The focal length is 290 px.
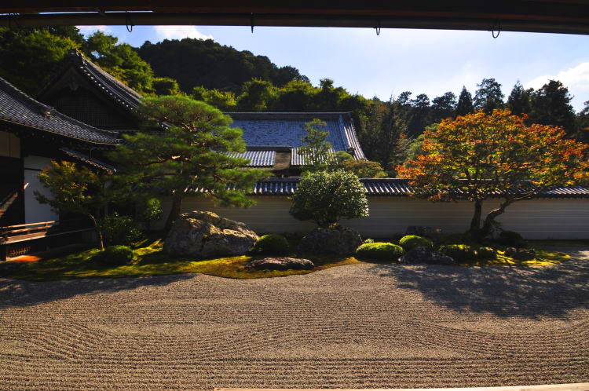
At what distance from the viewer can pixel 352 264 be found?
8.95 meters

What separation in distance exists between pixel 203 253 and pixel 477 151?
10.4 meters

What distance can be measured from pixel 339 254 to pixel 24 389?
8287 mm

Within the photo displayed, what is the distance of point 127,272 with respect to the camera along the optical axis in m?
7.93

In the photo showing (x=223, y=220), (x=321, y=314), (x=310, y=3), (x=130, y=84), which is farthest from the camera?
(x=130, y=84)

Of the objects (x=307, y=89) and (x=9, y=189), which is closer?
(x=9, y=189)

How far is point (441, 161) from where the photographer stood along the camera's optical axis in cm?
1136

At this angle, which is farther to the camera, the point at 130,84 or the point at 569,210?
the point at 130,84

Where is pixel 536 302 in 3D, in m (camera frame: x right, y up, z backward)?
(4.89, -2.16, -5.92)

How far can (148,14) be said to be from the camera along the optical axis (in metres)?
2.95

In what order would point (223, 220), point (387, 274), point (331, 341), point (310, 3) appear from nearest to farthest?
point (310, 3), point (331, 341), point (387, 274), point (223, 220)

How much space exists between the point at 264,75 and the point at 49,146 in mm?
47744

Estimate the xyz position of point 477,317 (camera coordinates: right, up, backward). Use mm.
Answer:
(3225, -2157, -5184)

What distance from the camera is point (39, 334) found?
4512 millimetres

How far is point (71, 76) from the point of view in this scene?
544 inches

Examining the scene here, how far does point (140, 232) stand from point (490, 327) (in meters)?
10.7

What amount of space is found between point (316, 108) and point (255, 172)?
1271 inches

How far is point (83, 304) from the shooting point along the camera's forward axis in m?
5.73

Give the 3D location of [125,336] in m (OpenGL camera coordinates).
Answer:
(-2.57, -2.14, -4.46)

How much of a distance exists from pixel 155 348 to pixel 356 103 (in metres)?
40.2

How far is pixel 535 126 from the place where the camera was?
10562mm

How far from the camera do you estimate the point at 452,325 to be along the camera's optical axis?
191 inches
